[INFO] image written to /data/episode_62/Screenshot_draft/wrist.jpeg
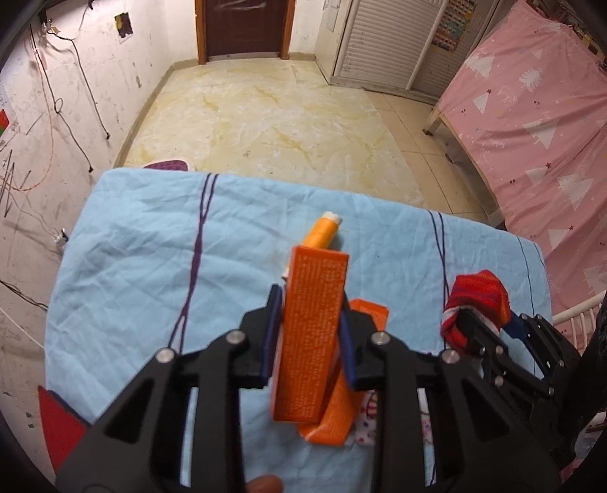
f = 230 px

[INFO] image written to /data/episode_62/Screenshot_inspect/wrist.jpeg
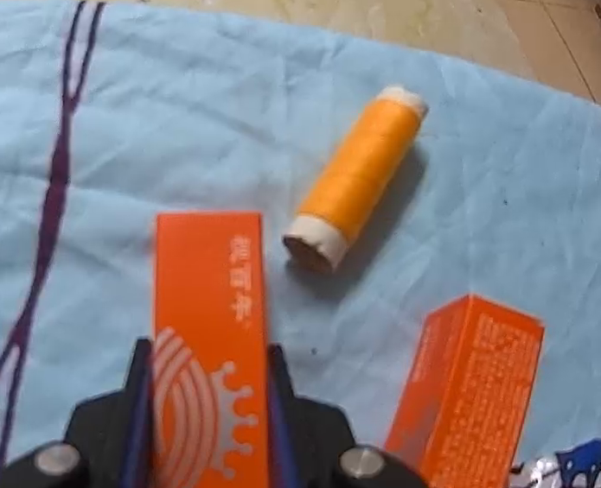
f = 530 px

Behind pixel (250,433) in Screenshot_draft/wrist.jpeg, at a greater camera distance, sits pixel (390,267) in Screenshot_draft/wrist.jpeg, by 7 centimeters.
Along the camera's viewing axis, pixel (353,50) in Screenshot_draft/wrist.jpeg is 137 centimeters out.
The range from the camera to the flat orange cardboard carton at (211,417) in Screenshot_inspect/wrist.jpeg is 10 centimeters.
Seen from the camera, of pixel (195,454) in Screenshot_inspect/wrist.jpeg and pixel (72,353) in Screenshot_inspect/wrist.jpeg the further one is pixel (72,353) in Screenshot_inspect/wrist.jpeg.
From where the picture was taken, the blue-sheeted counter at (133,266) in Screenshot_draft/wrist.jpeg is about 14 centimeters away.
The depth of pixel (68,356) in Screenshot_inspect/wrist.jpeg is 12 centimeters.
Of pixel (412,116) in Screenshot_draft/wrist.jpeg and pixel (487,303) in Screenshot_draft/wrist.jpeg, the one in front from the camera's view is pixel (487,303) in Screenshot_draft/wrist.jpeg.
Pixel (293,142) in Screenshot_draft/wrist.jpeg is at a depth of 129 centimeters.
